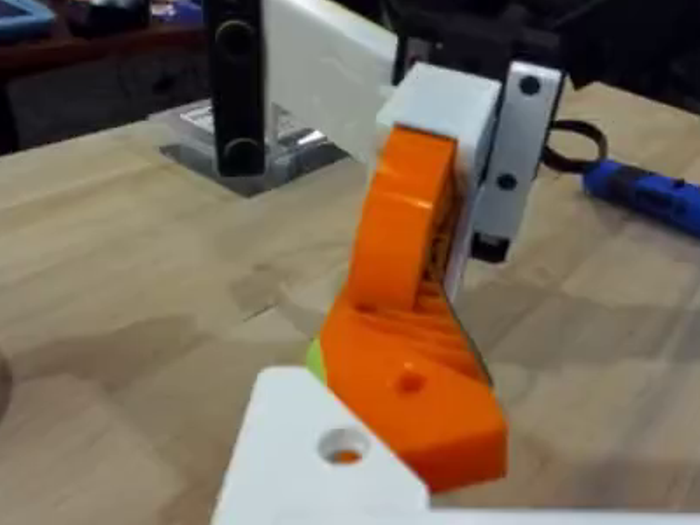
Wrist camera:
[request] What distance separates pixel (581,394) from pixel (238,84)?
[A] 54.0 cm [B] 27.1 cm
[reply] [B]
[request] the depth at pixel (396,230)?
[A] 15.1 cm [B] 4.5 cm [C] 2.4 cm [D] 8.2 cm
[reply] [A]
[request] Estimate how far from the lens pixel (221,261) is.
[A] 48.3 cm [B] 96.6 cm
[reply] [A]
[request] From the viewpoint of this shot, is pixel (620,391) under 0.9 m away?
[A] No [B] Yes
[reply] [B]
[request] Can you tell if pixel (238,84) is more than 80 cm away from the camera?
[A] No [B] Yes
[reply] [A]
